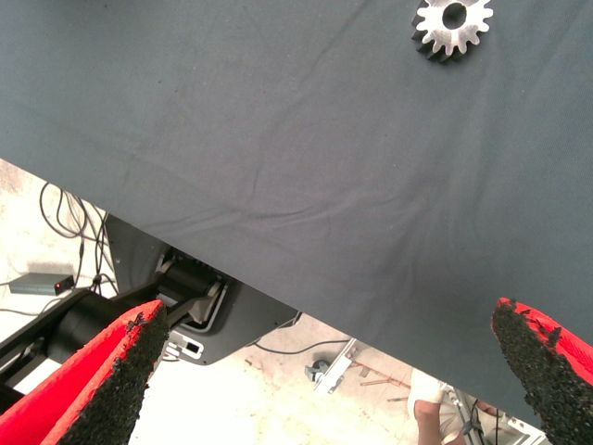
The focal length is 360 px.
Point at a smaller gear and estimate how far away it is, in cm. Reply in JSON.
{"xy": [447, 25], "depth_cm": 25.8}
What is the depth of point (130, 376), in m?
0.078
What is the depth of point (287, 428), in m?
1.385
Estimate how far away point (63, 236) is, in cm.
129.8
